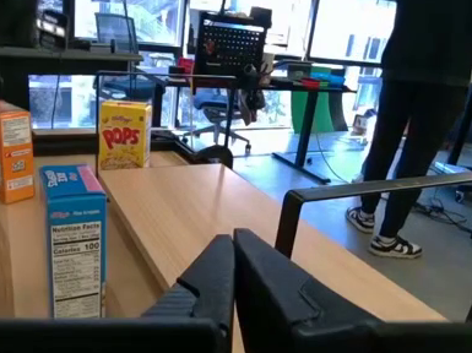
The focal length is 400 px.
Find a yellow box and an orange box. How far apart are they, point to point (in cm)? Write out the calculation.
Yellow box: at (125, 115), depth ≈ 56.2 cm
Orange box: at (3, 121), depth ≈ 49.2 cm
Difference in the image plane ≈ 14.2 cm
Depth difference = 56.2 - 49.2 = 7.0 cm
Straight-line distance = √(difference in the image plane² + depth difference²) = √(14.2² + 7.0²) = 15.8 cm
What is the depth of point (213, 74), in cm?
252.6
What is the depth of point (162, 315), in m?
0.060
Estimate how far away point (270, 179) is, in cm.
313.2
